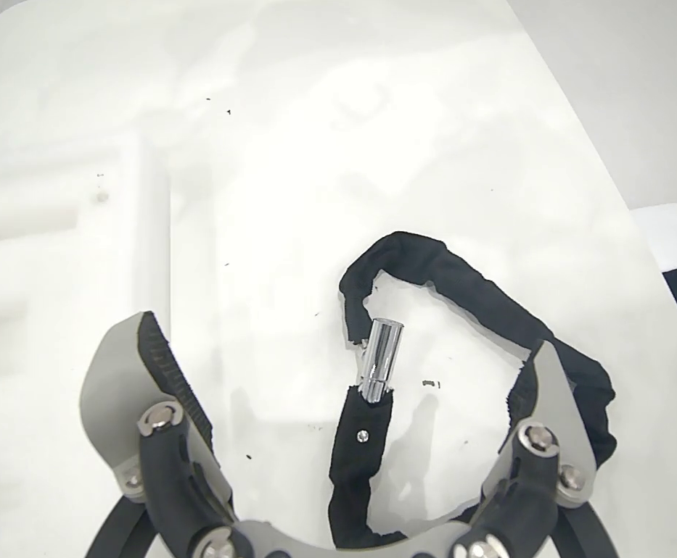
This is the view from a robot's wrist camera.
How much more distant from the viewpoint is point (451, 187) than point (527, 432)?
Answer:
212 mm
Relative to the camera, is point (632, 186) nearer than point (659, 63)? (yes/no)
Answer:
Yes
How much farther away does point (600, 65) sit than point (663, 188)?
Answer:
250 mm
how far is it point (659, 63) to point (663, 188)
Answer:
677 mm
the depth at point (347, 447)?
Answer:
185 mm
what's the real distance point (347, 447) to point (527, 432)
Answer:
127 mm
